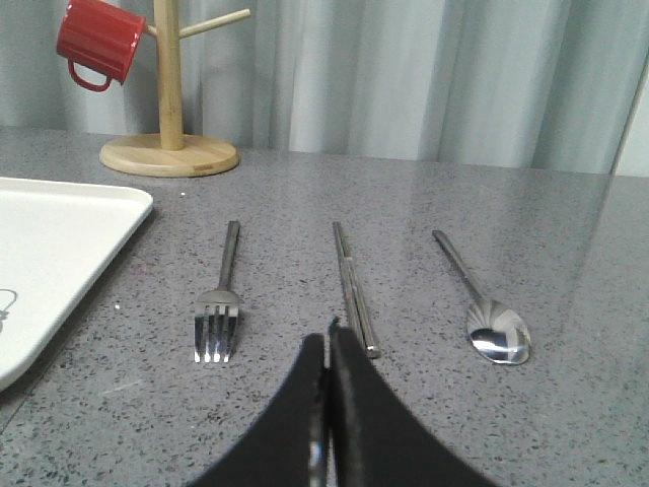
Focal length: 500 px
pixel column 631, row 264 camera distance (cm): 42.0
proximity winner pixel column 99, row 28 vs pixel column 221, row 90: pixel column 99, row 28
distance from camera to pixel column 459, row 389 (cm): 25.7
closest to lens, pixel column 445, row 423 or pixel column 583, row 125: pixel column 445, row 423
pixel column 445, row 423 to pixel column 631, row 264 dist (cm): 28.2
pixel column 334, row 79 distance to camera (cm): 63.8
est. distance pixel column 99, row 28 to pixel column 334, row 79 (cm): 27.6
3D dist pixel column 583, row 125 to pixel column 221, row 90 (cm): 47.8
